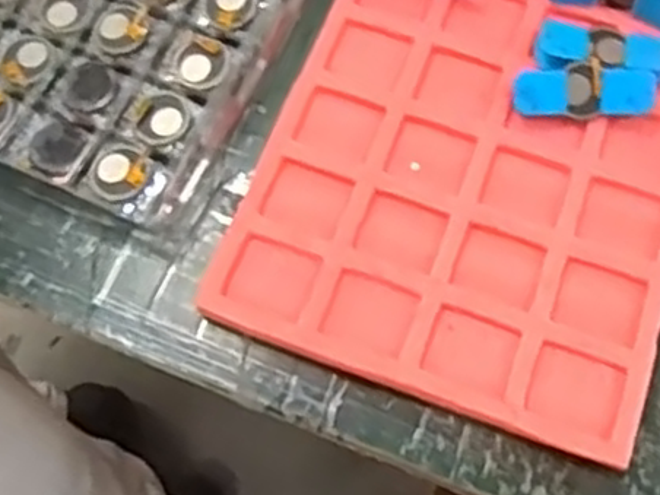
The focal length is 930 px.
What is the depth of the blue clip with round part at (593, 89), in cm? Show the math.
Endpoints: (511, 91), (657, 91)
Real size ≈ 11.7 cm
Size in the image = 657 - 511 = 146 px
Distance = focal length × real size / size in the image = 930 × 11.7 / 146 = 74.5 cm
